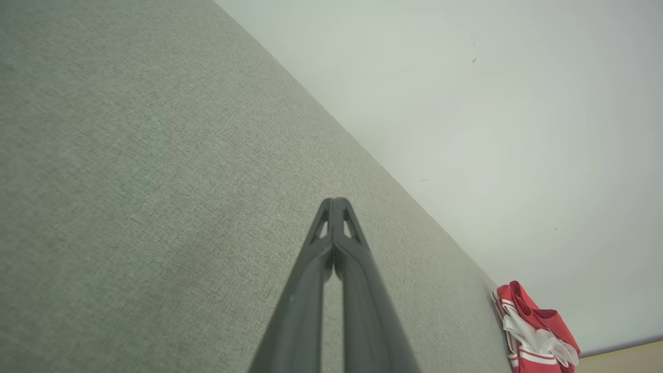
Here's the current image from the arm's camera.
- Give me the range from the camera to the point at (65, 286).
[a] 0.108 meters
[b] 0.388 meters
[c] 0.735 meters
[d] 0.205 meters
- a
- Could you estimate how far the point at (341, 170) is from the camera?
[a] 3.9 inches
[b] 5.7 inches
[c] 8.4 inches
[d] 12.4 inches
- d
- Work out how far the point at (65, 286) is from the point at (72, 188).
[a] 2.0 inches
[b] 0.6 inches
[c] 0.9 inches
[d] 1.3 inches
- a
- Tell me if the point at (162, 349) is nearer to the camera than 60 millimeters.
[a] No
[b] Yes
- a
